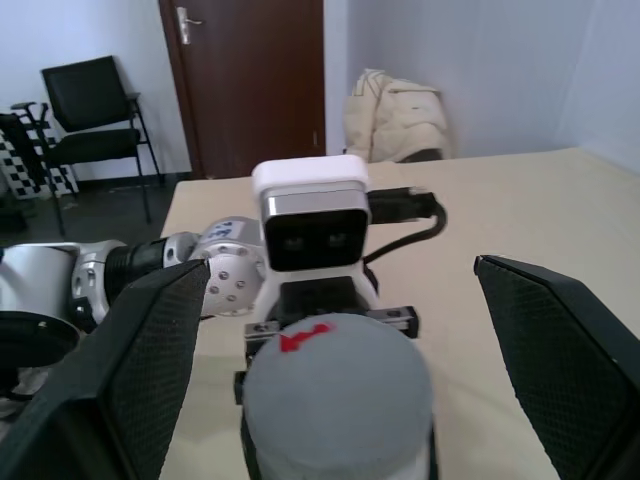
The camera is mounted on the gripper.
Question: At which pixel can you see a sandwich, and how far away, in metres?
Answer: not in the image

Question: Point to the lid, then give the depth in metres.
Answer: (337, 401), 0.09 m

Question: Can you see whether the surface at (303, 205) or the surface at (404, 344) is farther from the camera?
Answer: the surface at (303, 205)

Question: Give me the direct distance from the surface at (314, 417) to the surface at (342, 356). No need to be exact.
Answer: 0.02 m

